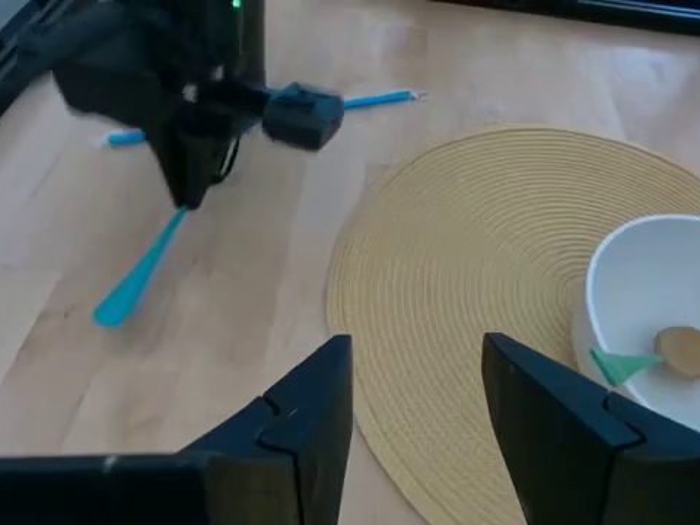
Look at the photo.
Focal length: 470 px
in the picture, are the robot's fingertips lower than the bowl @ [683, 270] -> yes
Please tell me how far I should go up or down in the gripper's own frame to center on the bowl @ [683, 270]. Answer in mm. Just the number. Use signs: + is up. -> -48
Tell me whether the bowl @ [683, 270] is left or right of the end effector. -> right
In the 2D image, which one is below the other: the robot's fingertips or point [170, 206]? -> the robot's fingertips
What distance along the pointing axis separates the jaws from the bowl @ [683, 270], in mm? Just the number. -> 185
